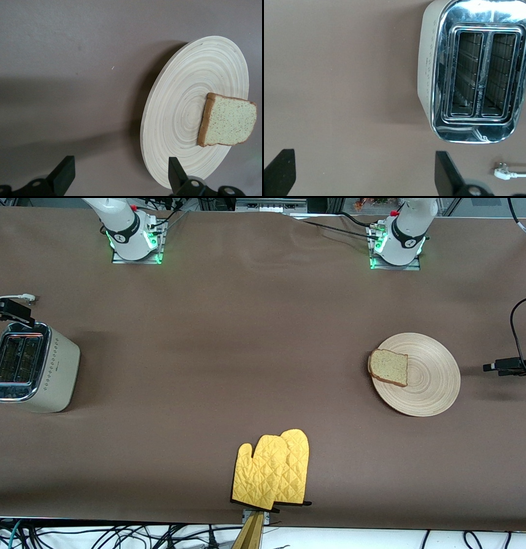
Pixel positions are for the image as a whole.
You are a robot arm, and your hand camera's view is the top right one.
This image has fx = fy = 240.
Left/right offset of the toaster @ (479, 68) with respect to the end effector? Round it. Answer: The lateral move that lines the hand up with the toaster @ (479, 68) is 17 centimeters right.
In this wrist-cam shot, should you move up or down to point straight at the toaster @ (479, 68)? Answer: To line up on the toaster @ (479, 68), the camera view shows the gripper should go up.
